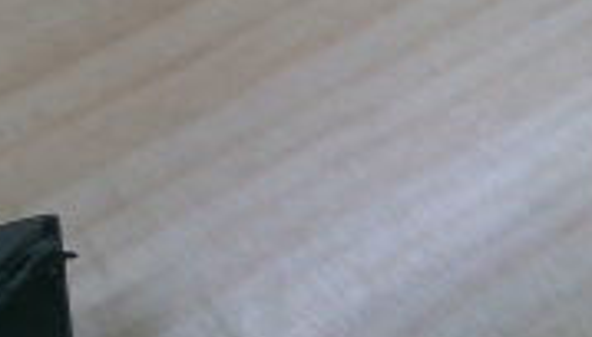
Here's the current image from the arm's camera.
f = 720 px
Comparing the spot at (18,127) and the spot at (47,265), the smaller distance from the camera belongs to the spot at (47,265).
Along the camera's viewing axis, the spot at (176,223) is 4.8 inches out.
Measured from the camera, the spot at (418,51) is 5.4 inches away.
